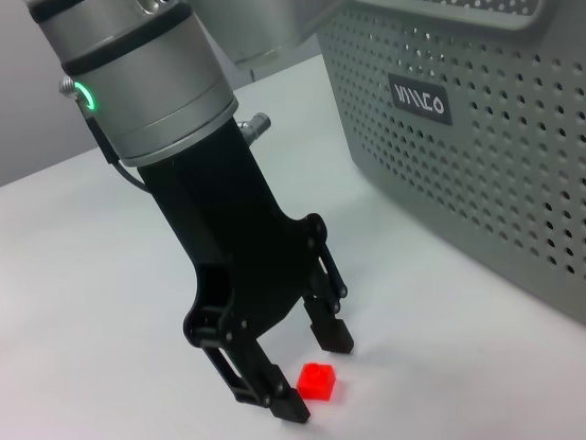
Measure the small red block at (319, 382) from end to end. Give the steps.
Real span ≈ 1.8 cm
Endpoints: (298, 379), (334, 384)
Span in pixels = √((334 - 298)² + (384 - 379)²) = 36 px
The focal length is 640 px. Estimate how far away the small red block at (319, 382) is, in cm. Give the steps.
Depth = focal length · real span / span in pixels = 640 · 1.8 / 36 = 32.0 cm
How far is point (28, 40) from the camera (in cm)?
79.6
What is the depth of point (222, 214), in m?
0.26
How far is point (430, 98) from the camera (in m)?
0.34
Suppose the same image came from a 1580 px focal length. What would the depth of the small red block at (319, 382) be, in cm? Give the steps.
Depth = focal length · real span / span in pixels = 1580 · 1.8 / 36 = 79.0 cm
